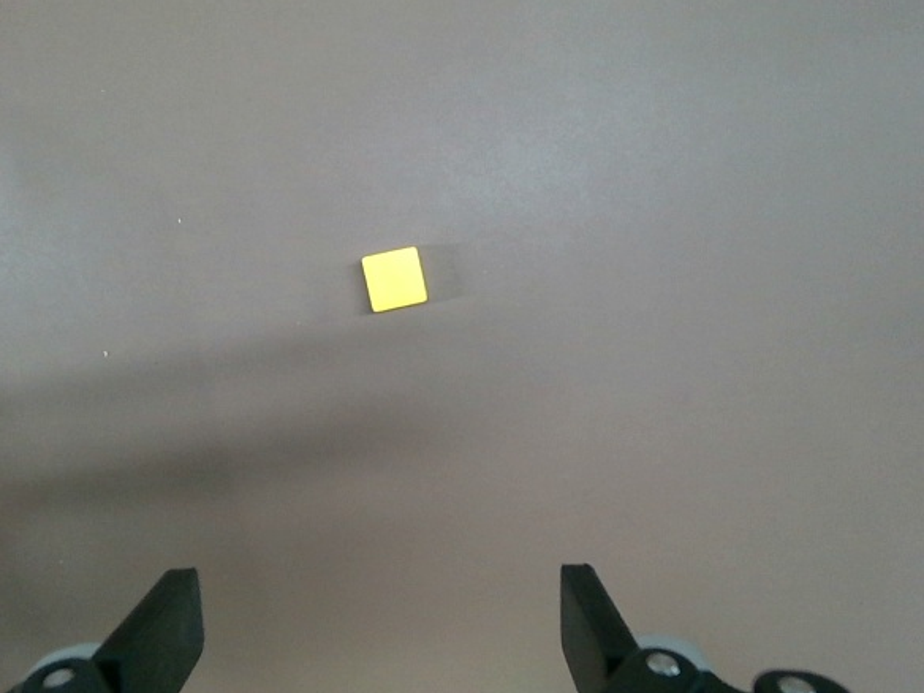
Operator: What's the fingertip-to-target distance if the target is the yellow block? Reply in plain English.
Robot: The distance separating the yellow block from the fingertips is 40.9 centimetres.
